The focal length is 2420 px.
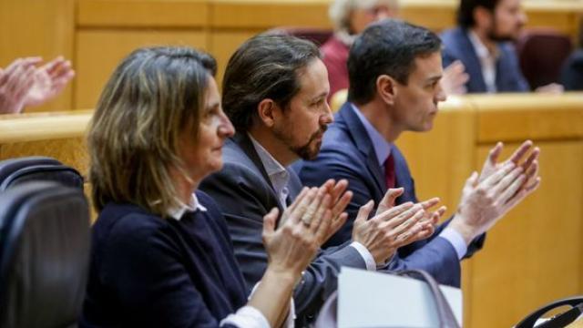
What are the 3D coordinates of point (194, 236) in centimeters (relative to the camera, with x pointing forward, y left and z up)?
(341, 14, -10)

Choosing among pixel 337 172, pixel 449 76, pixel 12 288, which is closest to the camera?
pixel 12 288

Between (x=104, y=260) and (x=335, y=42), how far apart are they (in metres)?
5.64

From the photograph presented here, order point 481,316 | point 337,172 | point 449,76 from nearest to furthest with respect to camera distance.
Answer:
point 337,172, point 481,316, point 449,76

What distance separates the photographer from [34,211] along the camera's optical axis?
2963 millimetres

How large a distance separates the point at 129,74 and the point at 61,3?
13.7ft

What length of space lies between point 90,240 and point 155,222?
0.12m

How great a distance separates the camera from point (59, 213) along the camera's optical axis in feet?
10.0

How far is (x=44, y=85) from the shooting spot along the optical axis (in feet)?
19.5

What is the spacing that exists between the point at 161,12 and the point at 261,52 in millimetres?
4549

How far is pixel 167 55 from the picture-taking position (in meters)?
3.50

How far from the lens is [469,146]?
21.0 feet

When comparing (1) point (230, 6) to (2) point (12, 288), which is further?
(1) point (230, 6)

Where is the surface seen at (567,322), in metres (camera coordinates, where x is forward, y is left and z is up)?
(4.07, -0.46, -0.27)

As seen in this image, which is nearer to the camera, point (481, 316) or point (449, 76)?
point (481, 316)

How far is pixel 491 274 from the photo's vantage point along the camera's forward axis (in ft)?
21.4

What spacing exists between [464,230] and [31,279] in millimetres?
2180

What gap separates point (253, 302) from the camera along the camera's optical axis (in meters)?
3.41

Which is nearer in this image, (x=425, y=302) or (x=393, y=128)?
(x=425, y=302)

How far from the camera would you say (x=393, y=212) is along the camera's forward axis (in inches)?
167

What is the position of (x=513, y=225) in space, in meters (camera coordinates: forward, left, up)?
(6.59, -0.60, -0.17)

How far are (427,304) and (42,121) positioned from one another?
4.98ft

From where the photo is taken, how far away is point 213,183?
4.21 meters
